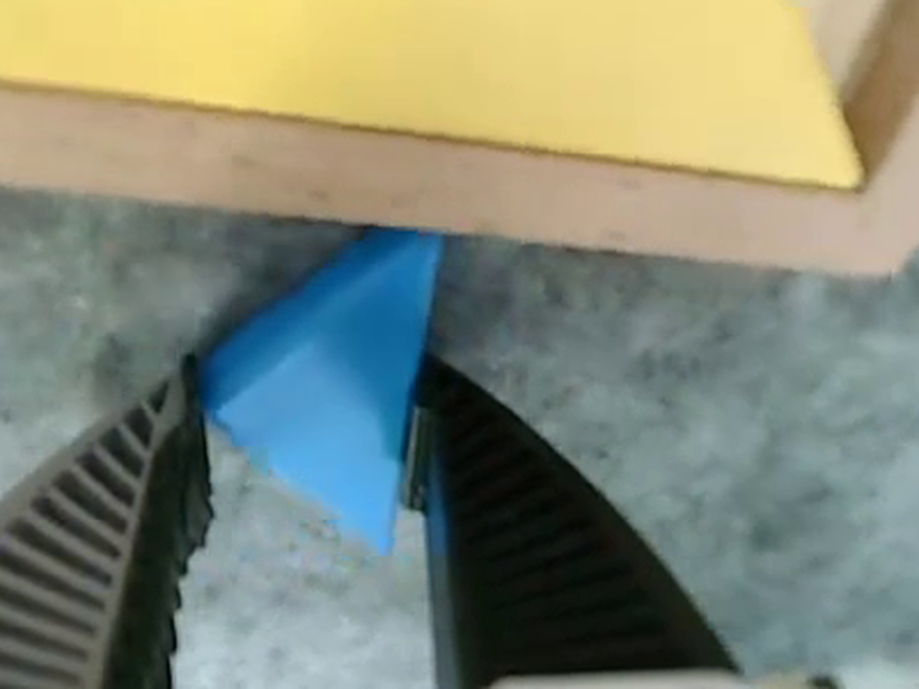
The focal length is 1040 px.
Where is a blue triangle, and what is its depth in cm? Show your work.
Pixel: (331, 367)
Endpoints: (199, 378), (418, 394)
Size in pixels = sqrt((418 - 199)^2 + (394 - 378)^2) = 220 px
Real size: about 2.5 cm
Depth = focal length * real size / size in pixels = 1040 * 2.5 / 220 = 11.8 cm
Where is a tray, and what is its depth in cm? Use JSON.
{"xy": [294, 172], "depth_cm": 9.7}
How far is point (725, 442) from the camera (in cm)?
13.9
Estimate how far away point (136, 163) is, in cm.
9.4
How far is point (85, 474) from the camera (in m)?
0.10
